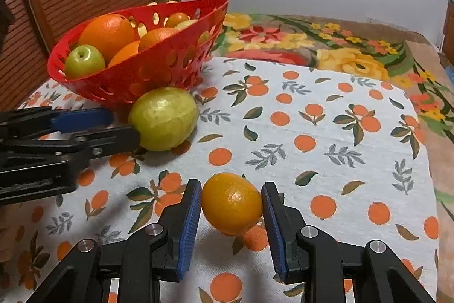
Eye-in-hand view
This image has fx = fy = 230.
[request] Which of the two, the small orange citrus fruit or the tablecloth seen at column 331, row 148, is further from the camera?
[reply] tablecloth
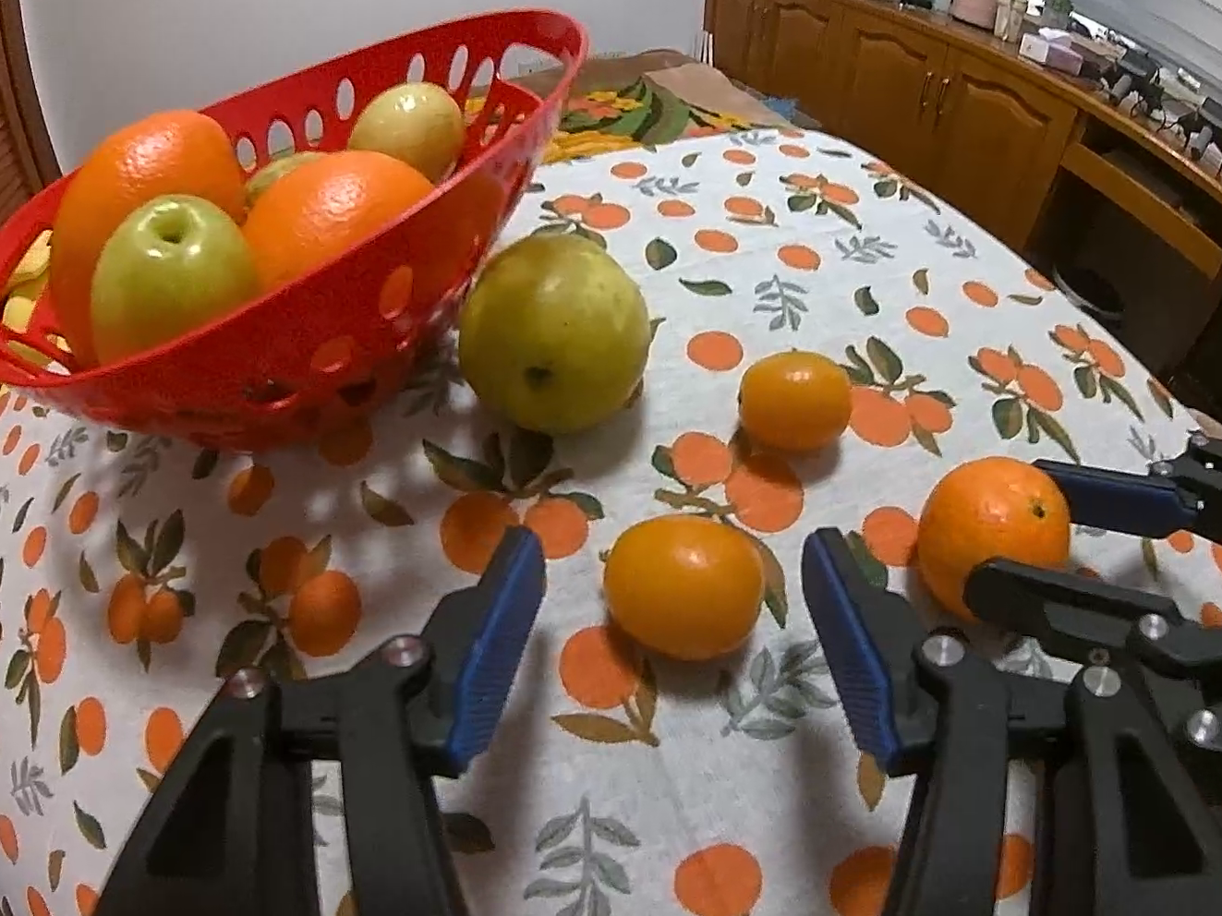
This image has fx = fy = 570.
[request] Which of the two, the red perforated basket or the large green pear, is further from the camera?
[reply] large green pear
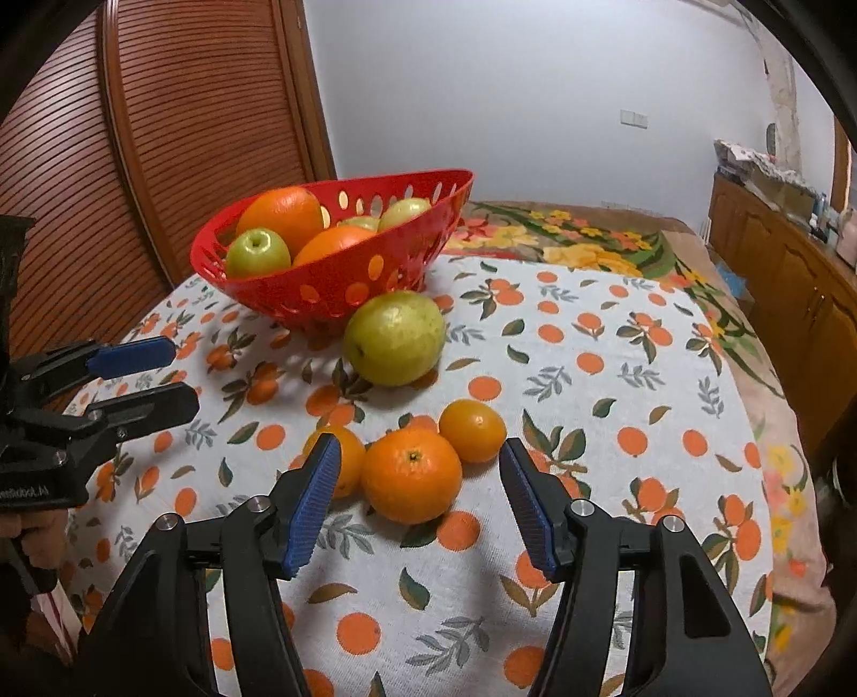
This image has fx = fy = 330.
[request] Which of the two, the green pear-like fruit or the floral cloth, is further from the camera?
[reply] floral cloth
